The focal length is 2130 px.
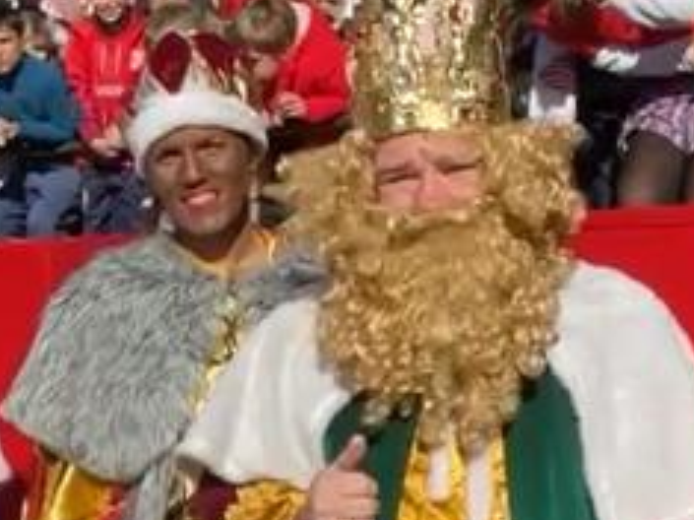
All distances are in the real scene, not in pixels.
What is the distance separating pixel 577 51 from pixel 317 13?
1637 millimetres

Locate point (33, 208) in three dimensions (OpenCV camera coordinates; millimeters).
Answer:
(-1020, -170, 6902)

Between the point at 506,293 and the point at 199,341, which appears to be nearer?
the point at 506,293

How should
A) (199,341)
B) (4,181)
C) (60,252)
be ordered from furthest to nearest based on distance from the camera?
(4,181)
(60,252)
(199,341)

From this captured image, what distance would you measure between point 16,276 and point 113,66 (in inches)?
51.0

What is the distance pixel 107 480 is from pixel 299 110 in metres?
2.35

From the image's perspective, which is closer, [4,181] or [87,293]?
[87,293]

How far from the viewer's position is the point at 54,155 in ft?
22.6

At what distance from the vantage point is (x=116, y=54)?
7.01 meters

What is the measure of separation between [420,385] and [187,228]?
37.8 inches

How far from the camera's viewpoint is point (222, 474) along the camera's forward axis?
320 centimetres

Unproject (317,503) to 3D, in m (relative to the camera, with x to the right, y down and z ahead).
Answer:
(-0.04, 0.34, 2.96)

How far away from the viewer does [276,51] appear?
5833 millimetres

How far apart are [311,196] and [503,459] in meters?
0.49

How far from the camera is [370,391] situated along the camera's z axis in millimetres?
3044

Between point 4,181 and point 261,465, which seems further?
point 4,181

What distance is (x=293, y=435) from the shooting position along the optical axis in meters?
3.13

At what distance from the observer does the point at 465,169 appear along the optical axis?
10.0 feet

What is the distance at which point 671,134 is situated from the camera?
482cm

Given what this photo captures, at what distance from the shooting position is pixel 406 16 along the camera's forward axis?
3130 mm

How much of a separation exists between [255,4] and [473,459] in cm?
319

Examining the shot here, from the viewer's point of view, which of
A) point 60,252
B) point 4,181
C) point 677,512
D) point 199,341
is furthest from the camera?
point 4,181

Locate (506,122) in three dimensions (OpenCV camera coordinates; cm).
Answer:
(23, -20, 311)
